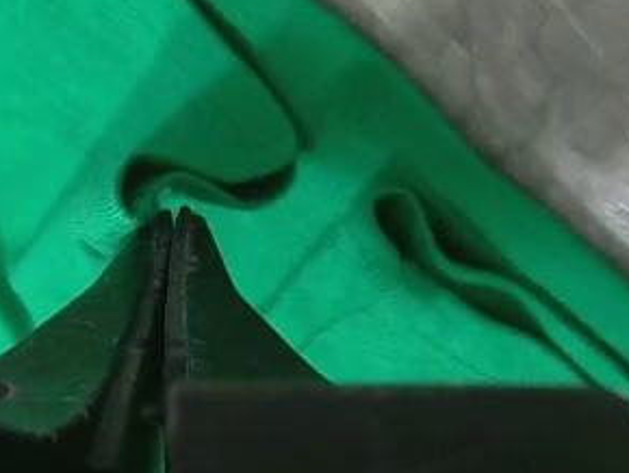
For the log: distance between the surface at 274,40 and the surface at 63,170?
approximately 9.5 cm
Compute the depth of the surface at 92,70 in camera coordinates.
approximately 17.0 cm
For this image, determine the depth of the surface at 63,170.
approximately 21.1 cm
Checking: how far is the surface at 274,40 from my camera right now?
approximately 13.6 cm
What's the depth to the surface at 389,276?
approximately 14.8 cm
